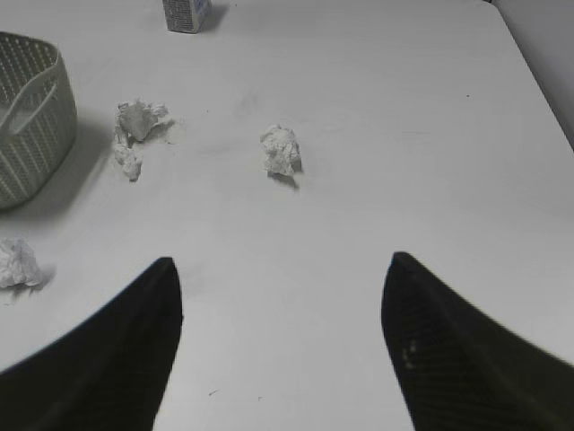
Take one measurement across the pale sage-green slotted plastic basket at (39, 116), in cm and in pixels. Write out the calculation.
Physical span ~ 14.9 cm
Edge pixels: (38, 39), (38, 190)
Apparent span = 190 - 39 = 151 px
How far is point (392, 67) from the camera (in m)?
0.513
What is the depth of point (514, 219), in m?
0.379
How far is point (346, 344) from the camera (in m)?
0.313
